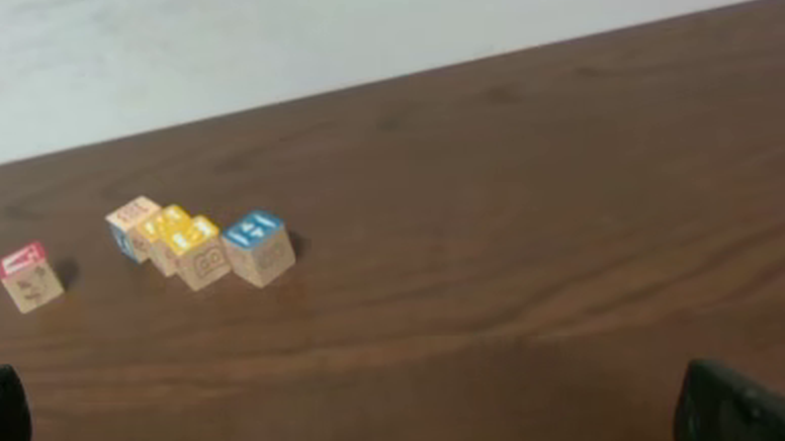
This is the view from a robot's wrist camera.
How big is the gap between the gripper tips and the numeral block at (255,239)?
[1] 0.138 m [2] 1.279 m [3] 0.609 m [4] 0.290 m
4
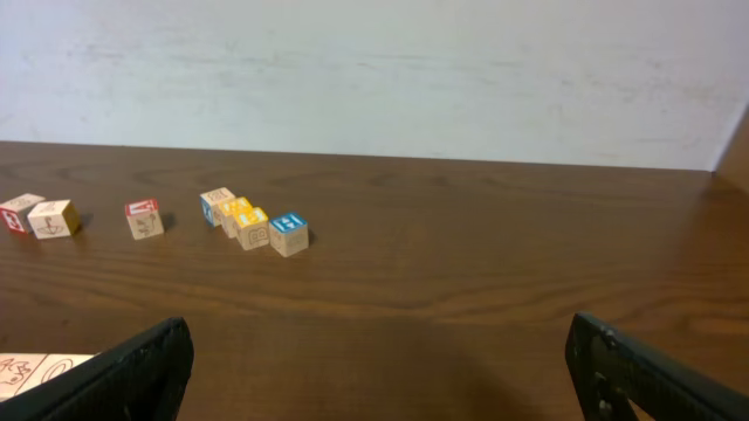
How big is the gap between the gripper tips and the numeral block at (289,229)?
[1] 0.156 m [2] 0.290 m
2
